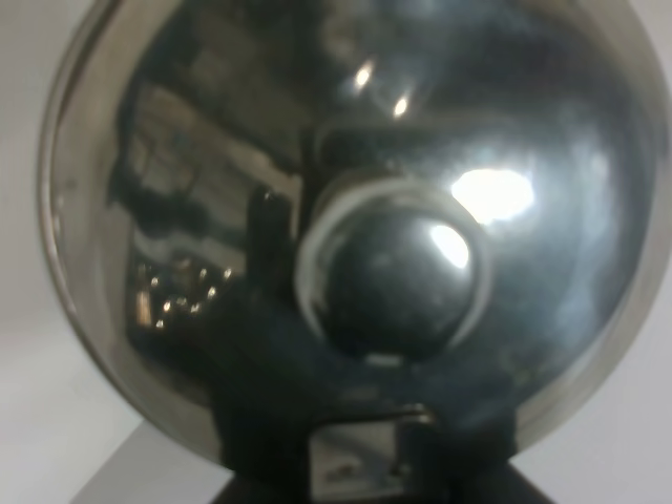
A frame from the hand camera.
Estimate the distance that separates pixel column 2, row 429 and pixel column 2, row 260. [cm] Round it.

approx. 9 cm

From the camera, how far is pixel column 2, row 429, in cm? Round it.

approx. 26 cm

what is distance of pixel column 2, row 260 to the camera
[cm] Round it.

approx. 21 cm

